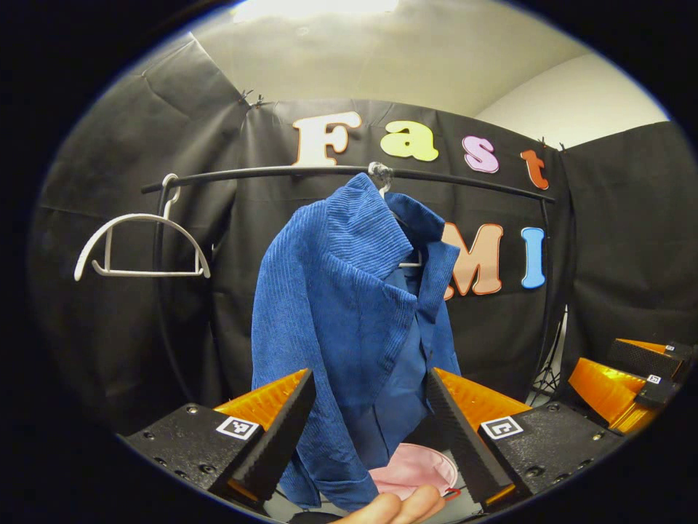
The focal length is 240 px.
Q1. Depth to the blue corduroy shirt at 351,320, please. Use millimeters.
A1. 230 millimetres

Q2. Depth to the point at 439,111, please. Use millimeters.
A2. 786 millimetres

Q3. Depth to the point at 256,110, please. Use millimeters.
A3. 739 millimetres

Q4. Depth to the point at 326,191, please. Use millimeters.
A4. 734 millimetres

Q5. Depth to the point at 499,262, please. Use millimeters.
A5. 738 millimetres

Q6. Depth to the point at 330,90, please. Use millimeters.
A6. 1442 millimetres

